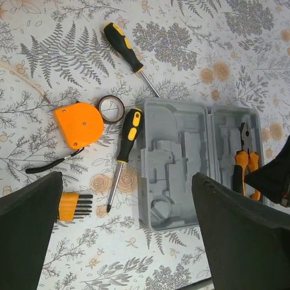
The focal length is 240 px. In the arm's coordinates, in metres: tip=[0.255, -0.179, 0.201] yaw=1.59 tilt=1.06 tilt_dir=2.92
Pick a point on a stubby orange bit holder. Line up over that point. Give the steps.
Stubby orange bit holder: pixel (72, 205)
Where the gripper would land: (73, 179)
Offset right in the image ≈ -0.002 m
Offset up in the image ≈ -0.035 m
Image right, in the arm's axes = (cos(yaw), sin(yaw)) = (cos(1.59), sin(1.59)) = (-0.019, 1.000)
Image up, in the arm's axes = (-sin(yaw), cos(yaw)) = (-1.000, -0.019)
Move = offset right × image right + offset up × image up = -0.002 × (-0.019, 1.000) + (-0.035) × (-1.000, -0.019) = (0.035, -0.001) m
Goal = tip + move = (0.255, -0.179) + (0.035, -0.001) = (0.290, -0.180) m
Length of the move = √(0.035² + (-0.001)²) = 0.035 m
Lined up to begin with (within 0.02 m)? 0.035 ≥ 0.02, so no
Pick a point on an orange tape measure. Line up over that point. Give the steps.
Orange tape measure: pixel (78, 124)
Where the gripper would land: (73, 179)
Offset right in the image ≈ 0.001 m
Offset up in the image ≈ 0.073 m
Image right, in the arm's axes = (cos(yaw), sin(yaw)) = (cos(1.59), sin(1.59)) = (-0.019, 1.000)
Image up, in the arm's axes = (-sin(yaw), cos(yaw)) = (-1.000, -0.019)
Move = offset right × image right + offset up × image up = 0.001 × (-0.019, 1.000) + 0.073 × (-1.000, -0.019) = (-0.073, 0.000) m
Goal = tip + move = (0.255, -0.179) + (-0.073, 0.000) = (0.182, -0.179) m
Length of the move = √((-0.073)² + 0.000²) = 0.073 m
Lined up to begin with (within 0.02 m)? 0.073 ≥ 0.02, so no
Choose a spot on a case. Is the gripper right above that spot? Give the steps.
Case: pixel (179, 157)
Where the gripper would land: (73, 179)
Offset right in the image ≈ 0.163 m
Offset up in the image ≈ 0.035 m
Image right, in the arm's axes = (cos(yaw), sin(yaw)) = (cos(1.59), sin(1.59)) = (-0.019, 1.000)
Image up, in the arm's axes = (-sin(yaw), cos(yaw)) = (-1.000, -0.019)
Move = offset right × image right + offset up × image up = 0.163 × (-0.019, 1.000) + 0.035 × (-1.000, -0.019) = (-0.038, 0.162) m
Goal = tip + move = (0.255, -0.179) + (-0.038, 0.162) = (0.217, -0.017) m
Length of the move = √((-0.038)² + 0.162²) = 0.166 m
Lined up (within 0.02 m)? 0.166 ≥ 0.02, so no
